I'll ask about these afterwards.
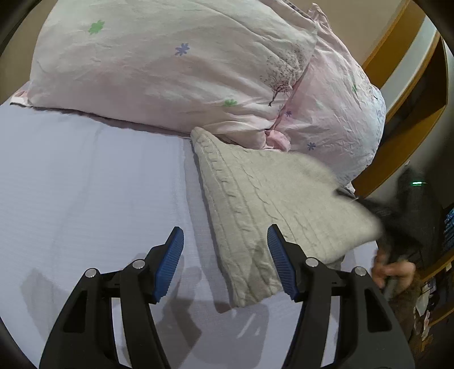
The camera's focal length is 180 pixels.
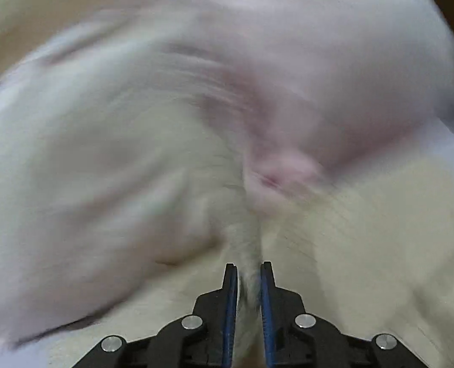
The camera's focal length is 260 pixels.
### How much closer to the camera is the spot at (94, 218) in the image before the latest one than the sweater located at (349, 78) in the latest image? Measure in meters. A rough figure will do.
0.13

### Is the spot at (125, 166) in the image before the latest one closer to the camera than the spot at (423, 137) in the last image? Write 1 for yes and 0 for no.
1

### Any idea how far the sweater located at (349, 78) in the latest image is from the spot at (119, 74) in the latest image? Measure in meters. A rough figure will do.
0.25

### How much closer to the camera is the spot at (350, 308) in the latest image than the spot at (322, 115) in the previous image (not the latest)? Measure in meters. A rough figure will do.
0.16

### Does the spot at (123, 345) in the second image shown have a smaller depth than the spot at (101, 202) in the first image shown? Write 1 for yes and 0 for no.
1

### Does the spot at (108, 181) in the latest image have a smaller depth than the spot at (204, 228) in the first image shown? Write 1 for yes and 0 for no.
0

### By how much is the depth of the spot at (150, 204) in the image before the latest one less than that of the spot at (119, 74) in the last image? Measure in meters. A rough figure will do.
0.05

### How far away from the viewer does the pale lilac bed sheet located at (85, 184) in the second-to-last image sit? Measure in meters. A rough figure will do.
0.15

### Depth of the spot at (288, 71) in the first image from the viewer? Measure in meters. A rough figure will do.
0.26

